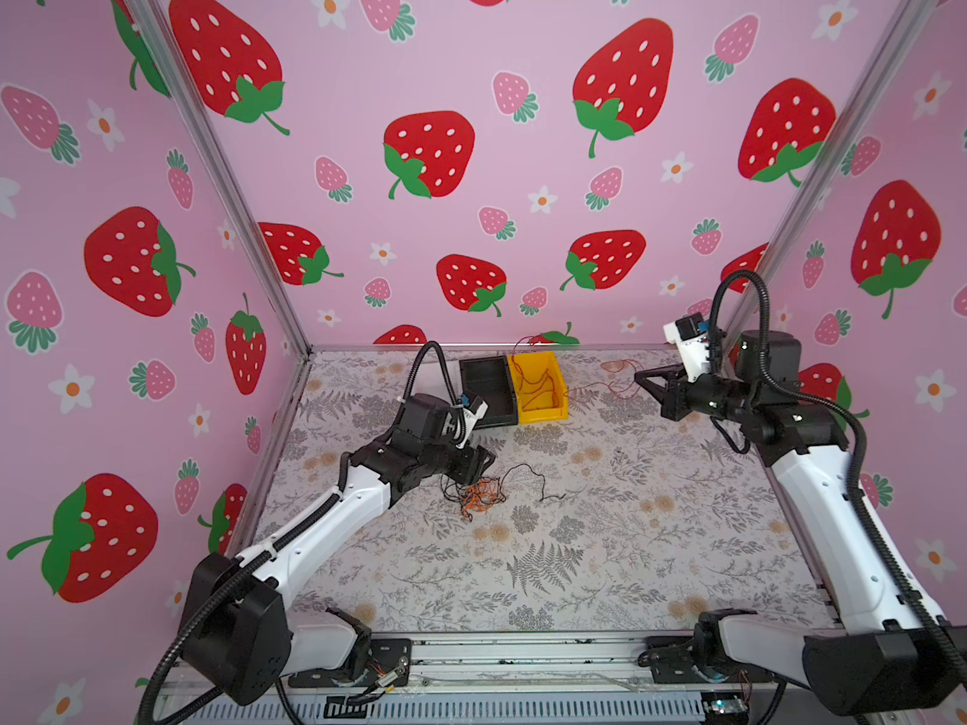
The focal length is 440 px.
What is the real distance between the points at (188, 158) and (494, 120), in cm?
56.6
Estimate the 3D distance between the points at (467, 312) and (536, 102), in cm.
51.4
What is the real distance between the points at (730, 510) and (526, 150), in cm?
85.5
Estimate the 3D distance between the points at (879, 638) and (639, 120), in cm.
85.4
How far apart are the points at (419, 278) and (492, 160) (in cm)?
34.0
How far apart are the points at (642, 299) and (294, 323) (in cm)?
92.9
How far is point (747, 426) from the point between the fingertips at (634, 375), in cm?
21.2
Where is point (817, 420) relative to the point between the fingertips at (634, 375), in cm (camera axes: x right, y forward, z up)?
13.7, -22.0, -5.8
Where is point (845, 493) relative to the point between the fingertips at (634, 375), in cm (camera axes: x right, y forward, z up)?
12.6, -27.2, -13.0
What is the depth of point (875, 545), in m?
0.421
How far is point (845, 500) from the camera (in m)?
0.447
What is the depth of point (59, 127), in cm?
56.5
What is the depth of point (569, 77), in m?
0.783
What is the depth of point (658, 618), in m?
0.803
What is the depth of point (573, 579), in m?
0.845
